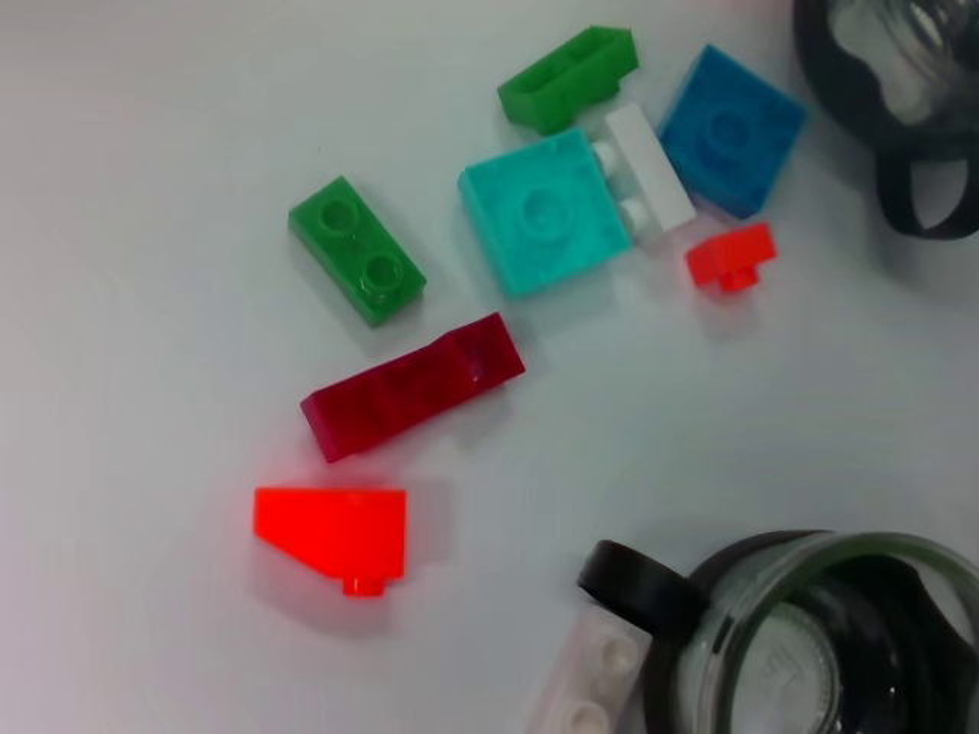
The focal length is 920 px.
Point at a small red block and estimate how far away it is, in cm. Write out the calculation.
Location: (725, 259)
Endpoints: (691, 275), (774, 248)
Size in pixels = √((774 − 691)² + (275 − 248)²) = 87 px
Real size ≈ 2.0 cm
Depth = focal length × real size / size in pixels = 920 × 2.0 / 87 = 21.1 cm
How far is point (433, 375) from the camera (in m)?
0.206
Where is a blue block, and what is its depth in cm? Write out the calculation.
Location: (539, 199)
Endpoints: (480, 238), (604, 185)
Size in pixels = √((604 − 480)² + (238 − 185)²) = 135 px
Real size ≈ 3.3 cm
Depth = focal length × real size / size in pixels = 920 × 3.3 / 135 = 22.5 cm
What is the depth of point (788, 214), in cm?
24.3
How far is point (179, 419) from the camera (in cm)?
20.1
